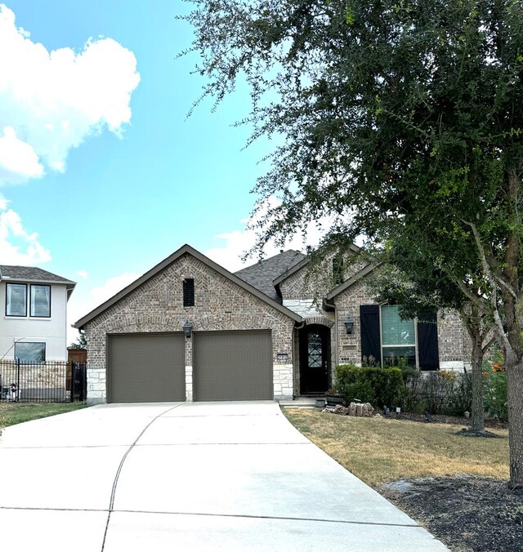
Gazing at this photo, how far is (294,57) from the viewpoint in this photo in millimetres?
7633

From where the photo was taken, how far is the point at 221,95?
764 centimetres

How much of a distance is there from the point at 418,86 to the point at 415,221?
157cm

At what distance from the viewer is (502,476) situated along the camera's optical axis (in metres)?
8.29

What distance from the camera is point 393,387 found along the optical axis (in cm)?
1791

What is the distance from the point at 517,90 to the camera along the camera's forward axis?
20.8 ft

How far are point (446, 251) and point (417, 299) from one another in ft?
26.4

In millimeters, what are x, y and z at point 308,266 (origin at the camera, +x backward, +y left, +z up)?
(-8766, -672, 134)

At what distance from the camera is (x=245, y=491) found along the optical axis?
6824 millimetres

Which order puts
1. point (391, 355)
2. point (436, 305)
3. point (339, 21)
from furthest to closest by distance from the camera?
point (391, 355), point (436, 305), point (339, 21)

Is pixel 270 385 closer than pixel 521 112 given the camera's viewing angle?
No

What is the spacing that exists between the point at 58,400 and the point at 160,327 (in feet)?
19.1

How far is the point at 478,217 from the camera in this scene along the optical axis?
6676 mm

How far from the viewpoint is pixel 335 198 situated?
7906mm

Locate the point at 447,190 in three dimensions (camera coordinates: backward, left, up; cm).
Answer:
(-634, -192, 88)

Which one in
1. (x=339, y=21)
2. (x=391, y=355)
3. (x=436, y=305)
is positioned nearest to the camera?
(x=339, y=21)

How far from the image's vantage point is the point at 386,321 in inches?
780

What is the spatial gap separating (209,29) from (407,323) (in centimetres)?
1409

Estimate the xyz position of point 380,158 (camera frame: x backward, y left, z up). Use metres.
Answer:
(-7.07, -1.37, 1.36)

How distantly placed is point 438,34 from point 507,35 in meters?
0.79

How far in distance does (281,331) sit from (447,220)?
1322 cm

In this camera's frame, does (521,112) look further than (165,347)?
No

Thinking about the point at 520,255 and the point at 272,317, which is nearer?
the point at 520,255
